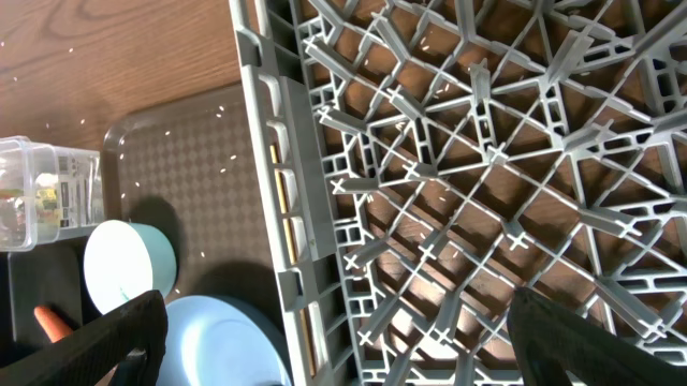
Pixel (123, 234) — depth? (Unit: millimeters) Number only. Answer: 415
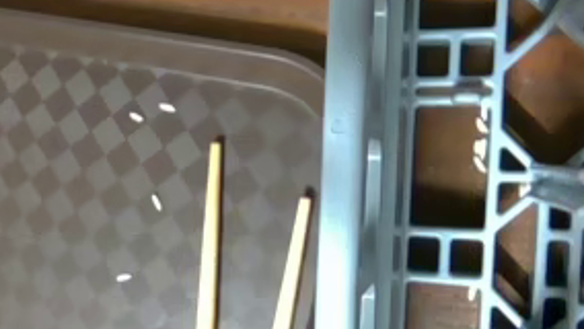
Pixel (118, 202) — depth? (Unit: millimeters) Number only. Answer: 278
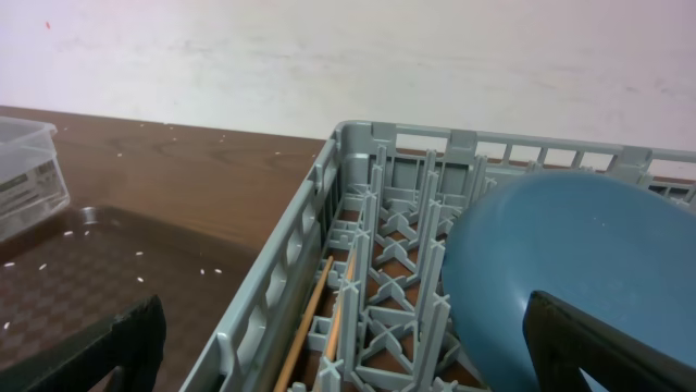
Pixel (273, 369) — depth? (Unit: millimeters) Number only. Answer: 224
